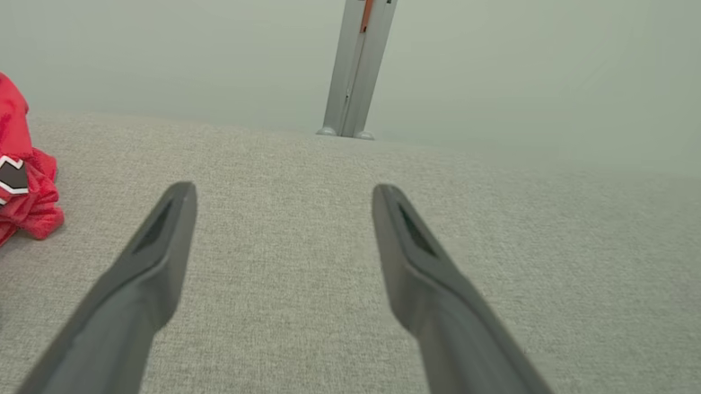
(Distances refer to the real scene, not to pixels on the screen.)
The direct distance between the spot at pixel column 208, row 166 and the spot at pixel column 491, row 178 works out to 11 in.
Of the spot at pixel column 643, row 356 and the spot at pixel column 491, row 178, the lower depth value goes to the spot at pixel column 643, row 356.
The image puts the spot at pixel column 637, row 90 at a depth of 34 in.
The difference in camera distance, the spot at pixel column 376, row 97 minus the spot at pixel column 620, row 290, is 18 in.
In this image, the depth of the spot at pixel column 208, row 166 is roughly 14 in.
